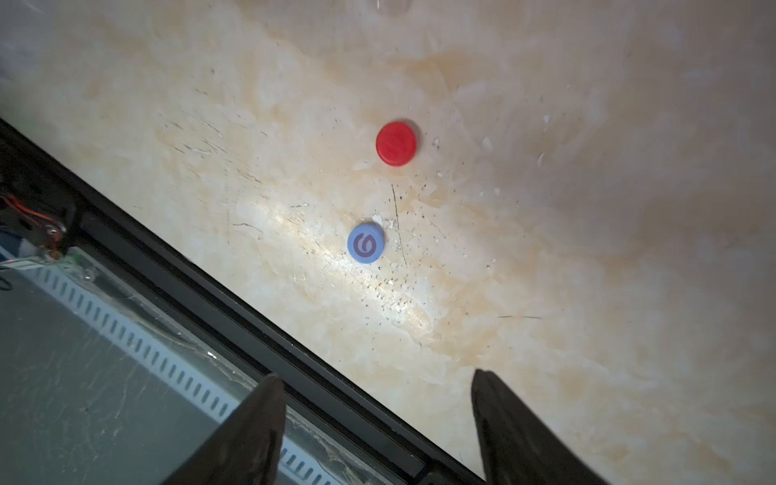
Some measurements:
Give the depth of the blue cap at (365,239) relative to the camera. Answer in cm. Depth: 22.7 cm.
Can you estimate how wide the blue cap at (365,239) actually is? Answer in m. Looks like 0.031 m.
